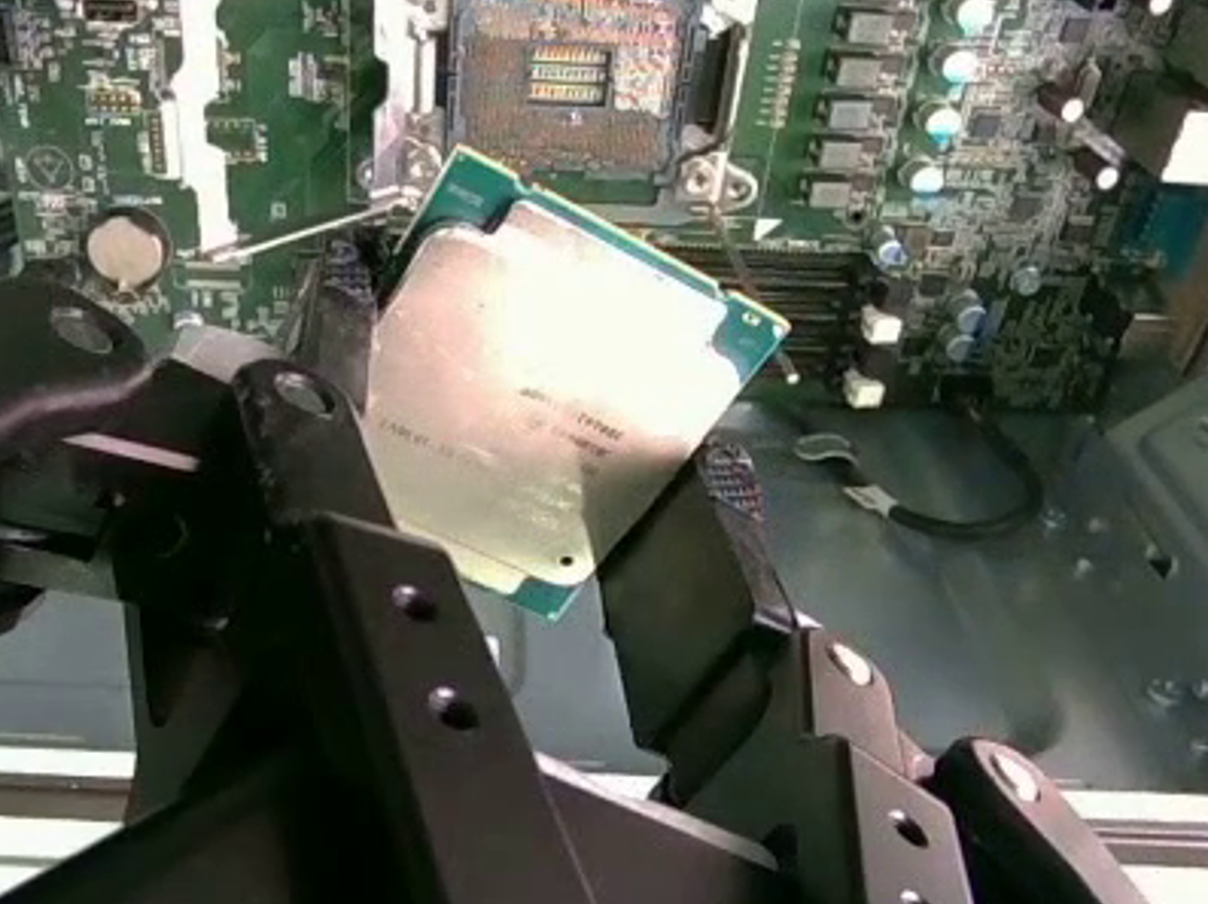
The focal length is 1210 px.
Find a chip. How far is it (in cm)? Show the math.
Position in the image: (570, 406)
Edge pixels: (378, 314), (676, 474)
Span in the image = √((676 - 378)² + (474 - 314)²) = 338 px
True span ≈ 4.1 cm
Distance = focal length · true span / span in the image = 1210 · 4.1 / 338 = 14.7 cm
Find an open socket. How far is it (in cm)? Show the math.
Position in the image: (570, 41)
Edge pixels: (452, 71), (686, 78)
Span in the image = √((686 - 452)² + (78 - 71)²) = 234 px
True span ≈ 5.7 cm
Distance = focal length · true span / span in the image = 1210 · 5.7 / 234 = 29.5 cm
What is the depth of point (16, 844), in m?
0.236
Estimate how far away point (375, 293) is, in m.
0.143
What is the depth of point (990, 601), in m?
0.285
